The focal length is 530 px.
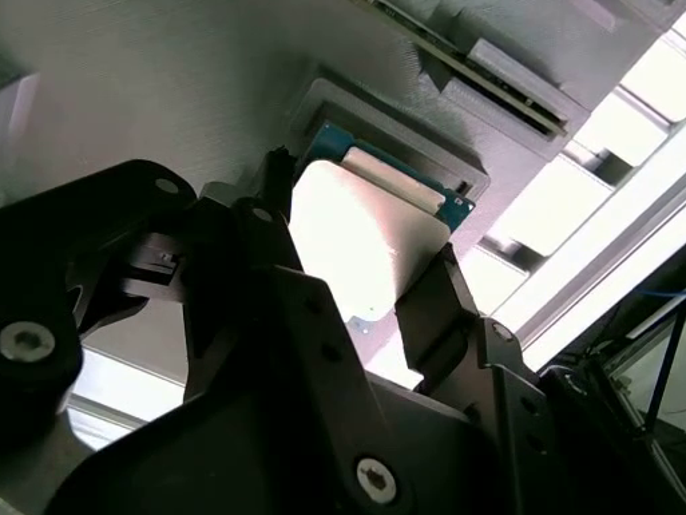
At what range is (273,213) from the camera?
11.6 cm

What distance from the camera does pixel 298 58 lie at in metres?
0.143

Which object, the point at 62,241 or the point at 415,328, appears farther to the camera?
the point at 415,328

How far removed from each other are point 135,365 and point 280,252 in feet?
0.433

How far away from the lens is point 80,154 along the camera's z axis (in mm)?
156

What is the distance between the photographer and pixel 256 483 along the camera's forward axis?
2.53 inches

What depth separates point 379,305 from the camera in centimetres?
15.5

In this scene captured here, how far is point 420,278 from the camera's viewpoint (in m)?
0.152

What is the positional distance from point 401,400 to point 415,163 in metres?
0.079

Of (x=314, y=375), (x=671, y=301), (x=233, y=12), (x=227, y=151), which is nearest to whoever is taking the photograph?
(x=314, y=375)

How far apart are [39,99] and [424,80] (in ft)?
0.361

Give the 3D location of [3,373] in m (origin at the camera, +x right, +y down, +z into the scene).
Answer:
(-0.039, 0.013, 0.058)

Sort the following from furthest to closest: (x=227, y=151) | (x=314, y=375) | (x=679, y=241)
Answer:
(x=679, y=241), (x=227, y=151), (x=314, y=375)

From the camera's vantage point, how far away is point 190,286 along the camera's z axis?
0.108 meters

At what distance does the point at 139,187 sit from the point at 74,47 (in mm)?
67

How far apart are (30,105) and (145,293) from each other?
83 millimetres

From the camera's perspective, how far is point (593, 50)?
145 mm

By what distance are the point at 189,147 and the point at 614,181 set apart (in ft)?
0.443

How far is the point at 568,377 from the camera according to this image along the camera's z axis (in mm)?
115

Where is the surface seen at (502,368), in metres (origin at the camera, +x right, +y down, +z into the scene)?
(0.031, 0.022, 0.104)

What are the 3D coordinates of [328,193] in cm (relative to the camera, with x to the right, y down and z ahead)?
(-0.4, -1.7, 13.8)

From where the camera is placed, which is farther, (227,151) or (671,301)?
(671,301)

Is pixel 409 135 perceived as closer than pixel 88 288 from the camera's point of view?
No
